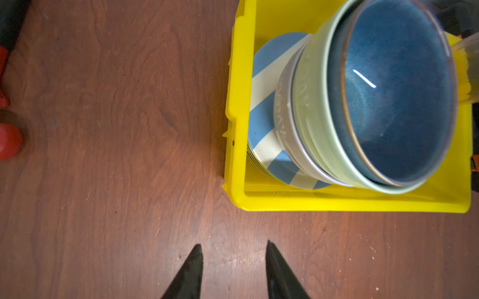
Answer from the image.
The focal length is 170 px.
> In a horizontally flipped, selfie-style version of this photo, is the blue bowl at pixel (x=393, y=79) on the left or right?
left
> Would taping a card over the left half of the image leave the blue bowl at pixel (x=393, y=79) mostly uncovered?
yes
